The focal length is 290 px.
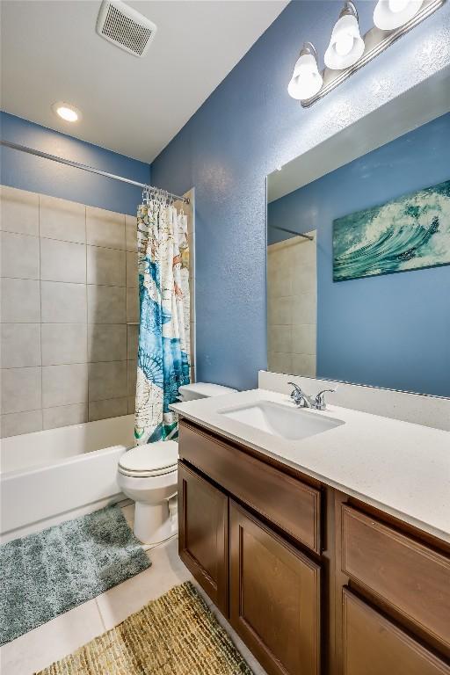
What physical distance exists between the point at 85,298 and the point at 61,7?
1.65 meters

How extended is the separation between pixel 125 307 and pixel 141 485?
1.57m

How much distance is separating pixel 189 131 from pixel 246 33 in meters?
0.75

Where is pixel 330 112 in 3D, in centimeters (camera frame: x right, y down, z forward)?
(44, -95, 124)

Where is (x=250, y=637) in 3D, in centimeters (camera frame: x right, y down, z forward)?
(8, 94, 92)

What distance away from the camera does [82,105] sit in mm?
2027

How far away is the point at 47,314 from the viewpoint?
88.2 inches

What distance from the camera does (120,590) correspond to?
131 centimetres

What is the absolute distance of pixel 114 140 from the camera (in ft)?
7.84

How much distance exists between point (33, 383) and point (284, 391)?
1.87 meters

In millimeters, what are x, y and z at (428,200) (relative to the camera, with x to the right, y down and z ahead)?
(669, -449, 966)

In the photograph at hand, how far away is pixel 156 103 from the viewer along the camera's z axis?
6.63 ft

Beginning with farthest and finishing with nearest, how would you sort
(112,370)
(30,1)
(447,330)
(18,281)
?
(112,370) > (18,281) > (30,1) > (447,330)

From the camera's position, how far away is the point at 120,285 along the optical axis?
8.43ft

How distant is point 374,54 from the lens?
1.04 metres

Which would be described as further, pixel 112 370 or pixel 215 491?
pixel 112 370

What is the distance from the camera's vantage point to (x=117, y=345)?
255cm

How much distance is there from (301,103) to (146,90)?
45.7 inches

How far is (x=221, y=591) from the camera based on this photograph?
1.05m

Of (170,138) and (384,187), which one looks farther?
(170,138)

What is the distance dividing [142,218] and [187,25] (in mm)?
1007

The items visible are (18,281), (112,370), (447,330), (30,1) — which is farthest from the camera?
(112,370)
